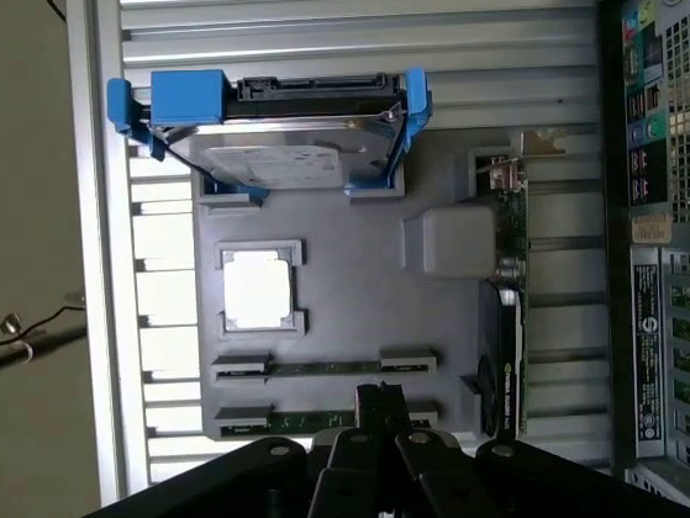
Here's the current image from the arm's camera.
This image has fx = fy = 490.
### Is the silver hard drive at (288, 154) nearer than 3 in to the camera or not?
Nope.

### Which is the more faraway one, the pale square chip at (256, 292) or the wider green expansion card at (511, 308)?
That's the pale square chip.

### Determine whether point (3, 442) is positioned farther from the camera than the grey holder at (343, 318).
Yep.

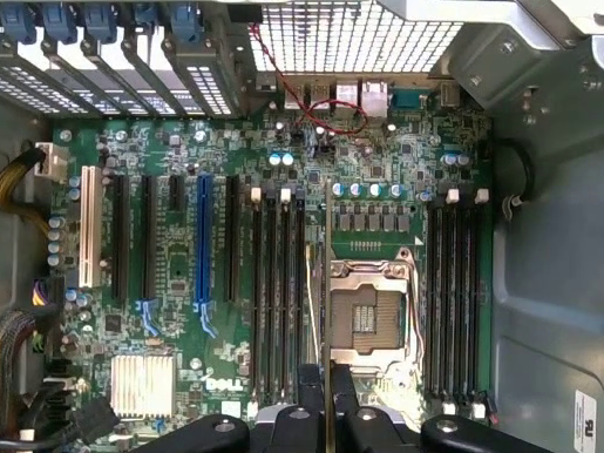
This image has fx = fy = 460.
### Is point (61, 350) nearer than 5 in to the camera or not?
Nope.

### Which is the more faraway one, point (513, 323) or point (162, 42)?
That's point (513, 323).

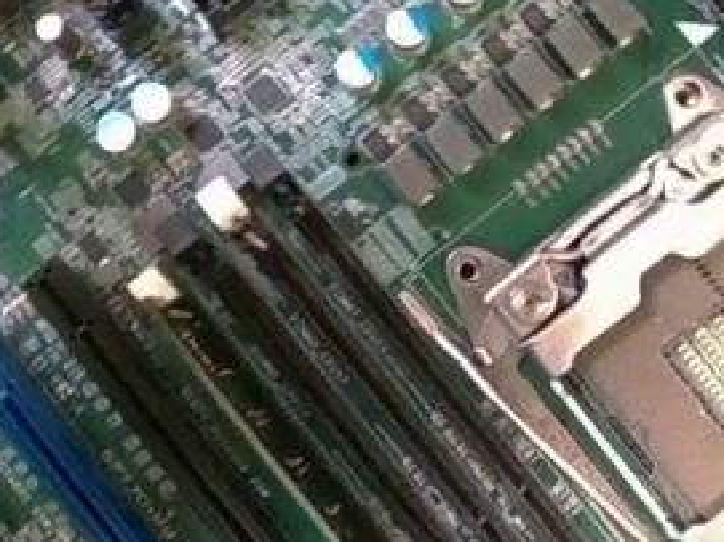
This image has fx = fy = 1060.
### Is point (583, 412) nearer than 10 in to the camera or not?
Yep.

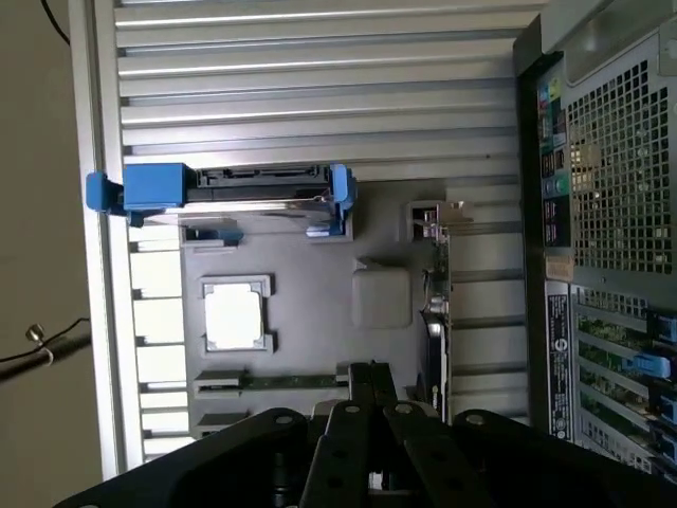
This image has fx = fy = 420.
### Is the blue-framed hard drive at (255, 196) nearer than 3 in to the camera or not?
Nope.

